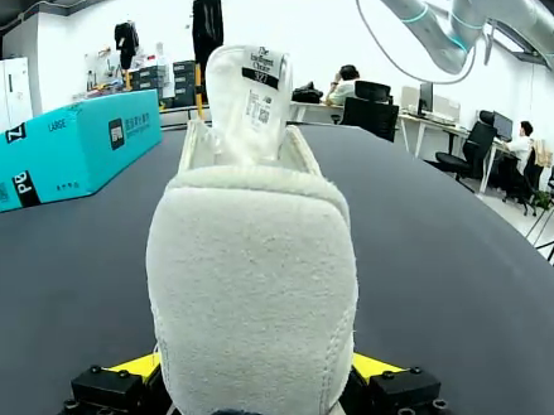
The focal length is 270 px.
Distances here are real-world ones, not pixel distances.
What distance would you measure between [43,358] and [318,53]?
10.886 ft

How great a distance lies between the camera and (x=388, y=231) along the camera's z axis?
275 millimetres

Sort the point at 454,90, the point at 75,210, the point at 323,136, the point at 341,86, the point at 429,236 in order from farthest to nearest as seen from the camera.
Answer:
1. the point at 454,90
2. the point at 341,86
3. the point at 323,136
4. the point at 75,210
5. the point at 429,236

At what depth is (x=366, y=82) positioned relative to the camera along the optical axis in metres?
1.869

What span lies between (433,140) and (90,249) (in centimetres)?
388.3

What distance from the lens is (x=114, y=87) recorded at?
2.638m

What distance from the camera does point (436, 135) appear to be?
3.124 meters

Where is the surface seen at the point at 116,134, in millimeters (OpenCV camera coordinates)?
(-300, -153, 433)

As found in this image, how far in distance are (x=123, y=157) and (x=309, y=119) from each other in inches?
103.96

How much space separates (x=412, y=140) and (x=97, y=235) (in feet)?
11.371

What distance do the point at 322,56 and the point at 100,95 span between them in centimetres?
272.6

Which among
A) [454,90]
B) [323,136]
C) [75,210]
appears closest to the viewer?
[75,210]

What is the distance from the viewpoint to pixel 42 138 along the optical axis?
11.56 inches

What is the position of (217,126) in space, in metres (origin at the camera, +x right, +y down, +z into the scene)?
(-0.036, -0.052, 0.159)

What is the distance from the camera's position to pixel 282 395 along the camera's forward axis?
0.054 metres

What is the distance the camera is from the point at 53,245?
230mm

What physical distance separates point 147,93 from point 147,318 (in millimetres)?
597

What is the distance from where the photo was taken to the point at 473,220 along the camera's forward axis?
0.326m

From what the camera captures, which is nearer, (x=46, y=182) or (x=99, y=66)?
(x=46, y=182)

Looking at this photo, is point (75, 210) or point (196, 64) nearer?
point (75, 210)

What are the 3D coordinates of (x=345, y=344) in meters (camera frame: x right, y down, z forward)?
(0.018, 0.033, 0.058)

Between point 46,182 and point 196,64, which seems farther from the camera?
point 196,64

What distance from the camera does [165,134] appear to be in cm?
81.4
